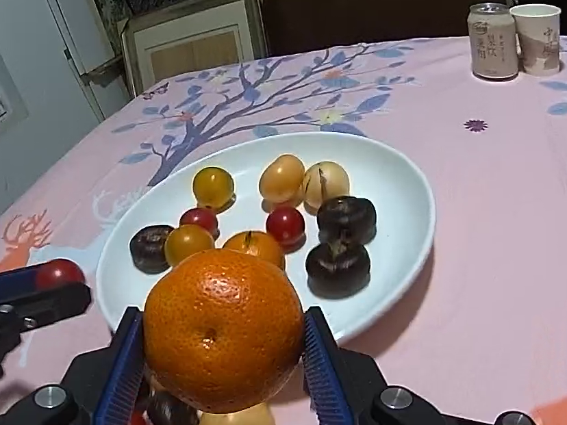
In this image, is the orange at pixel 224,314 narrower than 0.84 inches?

No.

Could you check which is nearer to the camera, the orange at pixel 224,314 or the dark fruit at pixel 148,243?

orange

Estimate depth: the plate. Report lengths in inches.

12

